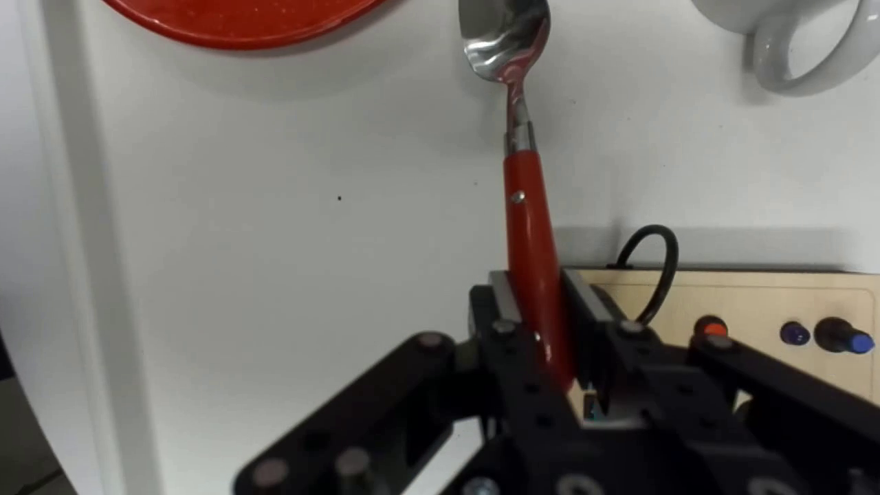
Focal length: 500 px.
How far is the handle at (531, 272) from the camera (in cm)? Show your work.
Real size ≈ 1.5 cm
Edges: (511, 275), (559, 268)
Size in pixels = √((559 - 511)² + (275 - 268)²) = 49 px
Distance = focal length × real size / size in pixels = 500 × 1.5 / 49 = 15.3 cm
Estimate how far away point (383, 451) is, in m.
0.096
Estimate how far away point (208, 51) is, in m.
0.279
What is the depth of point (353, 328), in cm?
28.3
